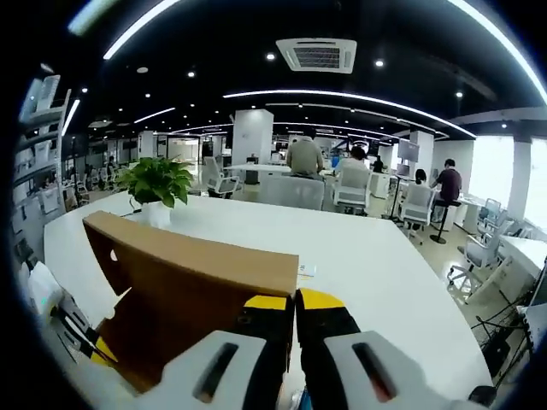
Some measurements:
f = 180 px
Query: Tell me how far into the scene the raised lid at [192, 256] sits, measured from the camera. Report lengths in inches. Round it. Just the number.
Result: 5
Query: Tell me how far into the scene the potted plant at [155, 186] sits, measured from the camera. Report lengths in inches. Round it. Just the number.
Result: 23
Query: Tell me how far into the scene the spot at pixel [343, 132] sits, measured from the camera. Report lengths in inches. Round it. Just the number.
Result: 218
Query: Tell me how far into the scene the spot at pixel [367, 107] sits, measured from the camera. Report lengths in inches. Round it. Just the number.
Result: 167
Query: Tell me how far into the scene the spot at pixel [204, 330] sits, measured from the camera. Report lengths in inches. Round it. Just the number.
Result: 5
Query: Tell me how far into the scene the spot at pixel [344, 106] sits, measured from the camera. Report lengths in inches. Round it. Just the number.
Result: 178
